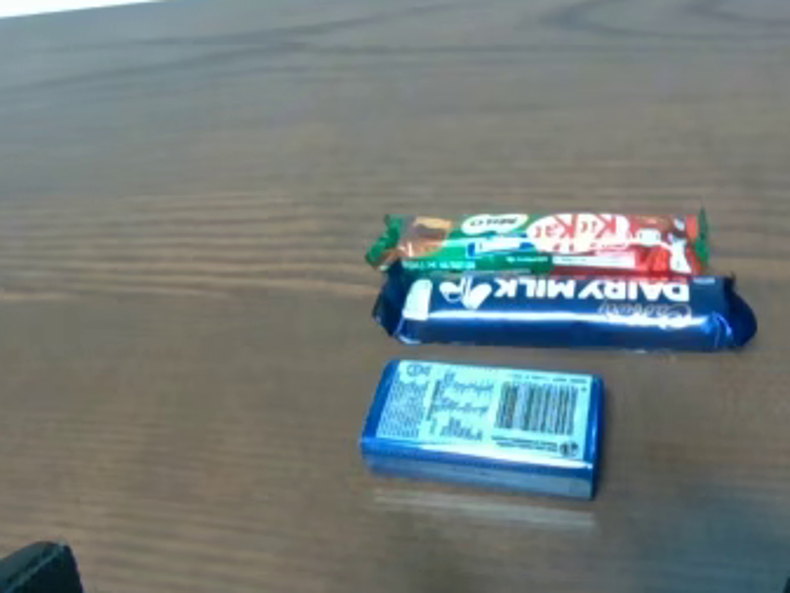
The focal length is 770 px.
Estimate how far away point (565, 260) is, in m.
0.30
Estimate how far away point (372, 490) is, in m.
0.27
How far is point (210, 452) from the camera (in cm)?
28.7
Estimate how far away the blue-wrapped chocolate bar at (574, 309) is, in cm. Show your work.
Physical span ≈ 14.1 cm
Opposite edges: (377, 304), (753, 315)
Apparent span = √((753 - 377)² + (315 - 304)²) = 376 px
Depth = focal length · physical span / apparent span = 770 · 14.1 / 376 = 28.9 cm
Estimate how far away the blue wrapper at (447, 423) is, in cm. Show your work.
Physical span ≈ 7.6 cm
Opposite edges: (367, 415), (597, 438)
Apparent span = √((597 - 367)² + (438 - 415)²) = 231 px
Depth = focal length · physical span / apparent span = 770 · 7.6 / 231 = 25.3 cm
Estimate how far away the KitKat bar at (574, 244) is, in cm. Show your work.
Physical span ≈ 13.7 cm
Opposite edges: (375, 244), (706, 244)
Apparent span = 706 - 375 = 331 px
Depth = focal length · physical span / apparent span = 770 · 13.7 / 331 = 31.9 cm
